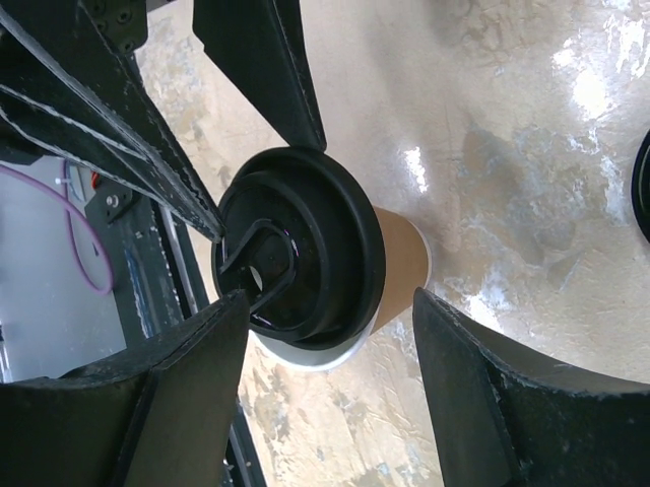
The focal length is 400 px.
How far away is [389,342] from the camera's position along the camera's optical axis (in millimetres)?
263

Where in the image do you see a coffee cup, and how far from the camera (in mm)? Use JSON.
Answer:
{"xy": [401, 259], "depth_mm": 188}

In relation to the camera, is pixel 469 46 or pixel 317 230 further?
pixel 469 46

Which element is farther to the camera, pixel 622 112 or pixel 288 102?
pixel 622 112

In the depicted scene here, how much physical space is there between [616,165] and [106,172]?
8.67 inches

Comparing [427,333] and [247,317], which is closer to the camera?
[427,333]

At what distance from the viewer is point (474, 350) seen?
86 millimetres

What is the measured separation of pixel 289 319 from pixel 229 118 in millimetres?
243

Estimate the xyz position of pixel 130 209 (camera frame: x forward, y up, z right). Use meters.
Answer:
(0.432, 0.044, -0.220)

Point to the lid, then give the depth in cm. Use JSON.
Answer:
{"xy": [305, 249], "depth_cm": 14.8}

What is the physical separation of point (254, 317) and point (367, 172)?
13.7 cm

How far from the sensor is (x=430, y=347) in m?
0.120

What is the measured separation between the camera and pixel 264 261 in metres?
0.166

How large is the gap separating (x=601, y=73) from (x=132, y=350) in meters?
0.228

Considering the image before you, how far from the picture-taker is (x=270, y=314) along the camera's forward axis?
0.165 meters

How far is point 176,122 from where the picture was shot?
1.275ft

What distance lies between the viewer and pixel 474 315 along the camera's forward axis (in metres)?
0.229

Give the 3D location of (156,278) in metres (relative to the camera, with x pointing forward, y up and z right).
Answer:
(0.410, -0.030, -0.181)

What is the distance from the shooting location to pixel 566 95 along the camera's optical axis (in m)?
0.199
